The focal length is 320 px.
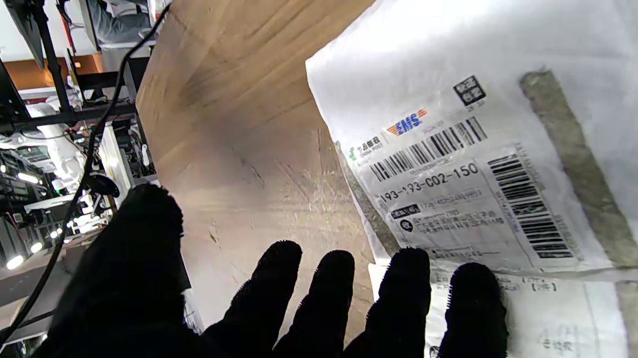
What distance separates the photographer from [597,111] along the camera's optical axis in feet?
0.343

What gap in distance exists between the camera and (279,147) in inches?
10.38

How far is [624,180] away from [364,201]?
0.112 meters

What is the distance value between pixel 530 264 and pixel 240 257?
356mm

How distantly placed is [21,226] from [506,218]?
5.216m

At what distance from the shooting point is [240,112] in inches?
11.99

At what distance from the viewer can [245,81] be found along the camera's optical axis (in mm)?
280

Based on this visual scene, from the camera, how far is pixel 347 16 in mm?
172

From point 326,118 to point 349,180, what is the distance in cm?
4.1

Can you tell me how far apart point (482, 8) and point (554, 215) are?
77 mm

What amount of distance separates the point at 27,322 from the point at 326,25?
1.519 meters

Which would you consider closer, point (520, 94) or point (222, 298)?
point (520, 94)

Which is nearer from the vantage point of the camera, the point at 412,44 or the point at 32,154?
the point at 412,44

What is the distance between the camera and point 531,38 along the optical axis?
0.364 ft

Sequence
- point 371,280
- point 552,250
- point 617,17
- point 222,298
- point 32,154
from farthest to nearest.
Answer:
point 32,154, point 222,298, point 371,280, point 552,250, point 617,17

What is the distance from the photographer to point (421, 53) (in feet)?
0.451

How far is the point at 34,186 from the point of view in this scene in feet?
12.427

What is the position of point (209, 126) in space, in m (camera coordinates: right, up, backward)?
(-0.133, 0.063, -0.383)

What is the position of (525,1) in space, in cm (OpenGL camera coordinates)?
(6.6, 5.7, -10.8)

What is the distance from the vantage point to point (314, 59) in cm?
19.3

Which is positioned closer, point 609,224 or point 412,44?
point 609,224

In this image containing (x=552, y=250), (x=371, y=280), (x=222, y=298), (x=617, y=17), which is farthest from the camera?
(x=222, y=298)

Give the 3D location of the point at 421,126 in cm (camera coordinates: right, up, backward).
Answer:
(4.5, 2.3, -14.6)
